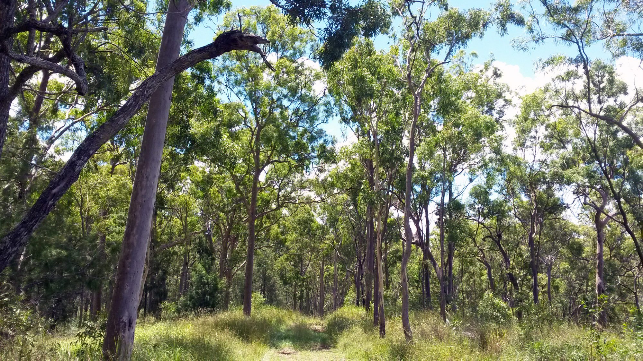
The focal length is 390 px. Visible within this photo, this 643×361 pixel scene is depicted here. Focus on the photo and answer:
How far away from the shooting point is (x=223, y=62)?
15.8 meters

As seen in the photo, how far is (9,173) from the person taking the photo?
11602mm

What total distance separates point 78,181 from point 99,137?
16192mm

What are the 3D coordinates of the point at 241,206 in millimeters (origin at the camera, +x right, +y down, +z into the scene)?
(-4613, 1498, 22531)

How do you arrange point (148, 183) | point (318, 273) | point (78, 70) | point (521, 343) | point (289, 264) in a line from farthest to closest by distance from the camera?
point (318, 273), point (289, 264), point (521, 343), point (148, 183), point (78, 70)

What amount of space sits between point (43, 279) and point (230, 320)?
607 cm

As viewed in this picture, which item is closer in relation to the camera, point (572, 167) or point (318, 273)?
point (572, 167)

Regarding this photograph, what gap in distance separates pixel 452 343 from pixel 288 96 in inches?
446

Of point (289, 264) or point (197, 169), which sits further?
point (289, 264)

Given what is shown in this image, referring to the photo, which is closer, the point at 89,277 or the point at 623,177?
the point at 89,277

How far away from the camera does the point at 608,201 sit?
19406 mm

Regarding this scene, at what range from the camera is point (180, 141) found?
11867mm

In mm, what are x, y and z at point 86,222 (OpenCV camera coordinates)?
(-12915, 2327, 21484)

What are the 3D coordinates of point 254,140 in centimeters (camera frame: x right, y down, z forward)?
(-290, -173, 1702)

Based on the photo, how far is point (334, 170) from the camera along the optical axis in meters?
17.8

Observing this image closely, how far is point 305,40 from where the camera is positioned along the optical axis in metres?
16.3

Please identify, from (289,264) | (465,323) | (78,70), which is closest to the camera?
(78,70)

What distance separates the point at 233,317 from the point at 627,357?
997 cm

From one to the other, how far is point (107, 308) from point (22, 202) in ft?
39.0

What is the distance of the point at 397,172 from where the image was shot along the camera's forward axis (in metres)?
16.4

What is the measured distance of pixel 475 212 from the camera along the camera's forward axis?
76.5 ft

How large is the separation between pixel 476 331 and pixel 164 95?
334 inches

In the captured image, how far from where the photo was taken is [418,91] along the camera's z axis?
10.7m
